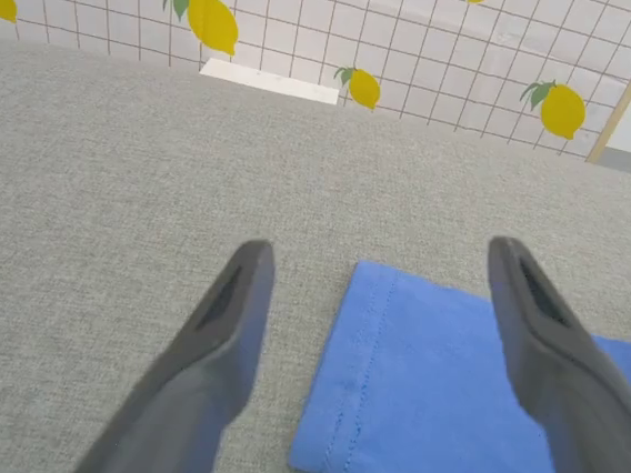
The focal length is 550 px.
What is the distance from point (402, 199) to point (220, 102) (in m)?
0.134

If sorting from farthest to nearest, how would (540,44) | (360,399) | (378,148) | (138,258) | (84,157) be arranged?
(540,44), (378,148), (84,157), (138,258), (360,399)

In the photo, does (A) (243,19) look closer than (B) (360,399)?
No

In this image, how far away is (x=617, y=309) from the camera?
260 millimetres

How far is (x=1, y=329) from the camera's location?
0.197 meters

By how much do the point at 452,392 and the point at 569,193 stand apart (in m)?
0.201

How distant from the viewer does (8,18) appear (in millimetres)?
869

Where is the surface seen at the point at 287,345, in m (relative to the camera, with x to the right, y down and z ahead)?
(-0.010, 0.041, 0.210)

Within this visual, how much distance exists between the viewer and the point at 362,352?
210 mm

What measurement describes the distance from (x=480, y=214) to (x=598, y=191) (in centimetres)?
11.2

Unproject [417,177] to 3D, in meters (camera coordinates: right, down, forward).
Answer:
(0.060, -0.036, 0.324)

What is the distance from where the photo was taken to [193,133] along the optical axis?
1.035 ft

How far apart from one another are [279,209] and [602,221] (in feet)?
0.657

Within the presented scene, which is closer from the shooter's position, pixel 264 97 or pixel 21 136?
pixel 21 136

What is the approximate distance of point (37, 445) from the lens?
169mm

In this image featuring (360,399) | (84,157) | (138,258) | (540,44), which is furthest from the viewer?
(540,44)

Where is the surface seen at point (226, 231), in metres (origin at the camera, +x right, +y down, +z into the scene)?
(-0.040, -0.003, 0.253)

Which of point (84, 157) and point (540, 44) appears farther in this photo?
point (540, 44)

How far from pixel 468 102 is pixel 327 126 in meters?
0.580

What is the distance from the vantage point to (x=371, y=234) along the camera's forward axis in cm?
27.2

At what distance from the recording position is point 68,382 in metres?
0.186

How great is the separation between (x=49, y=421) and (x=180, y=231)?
0.097 meters

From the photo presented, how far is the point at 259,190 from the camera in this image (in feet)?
0.932
